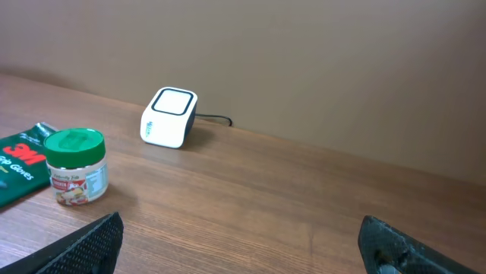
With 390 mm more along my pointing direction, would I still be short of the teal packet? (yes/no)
no

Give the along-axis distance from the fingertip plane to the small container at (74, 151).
about 185 mm

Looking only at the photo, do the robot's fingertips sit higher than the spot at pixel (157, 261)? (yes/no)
yes

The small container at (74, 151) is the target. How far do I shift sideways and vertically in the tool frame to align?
left: 199 mm and down: 67 mm

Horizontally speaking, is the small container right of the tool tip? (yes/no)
no

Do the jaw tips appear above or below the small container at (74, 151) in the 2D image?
below

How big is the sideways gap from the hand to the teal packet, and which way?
left: 297 mm

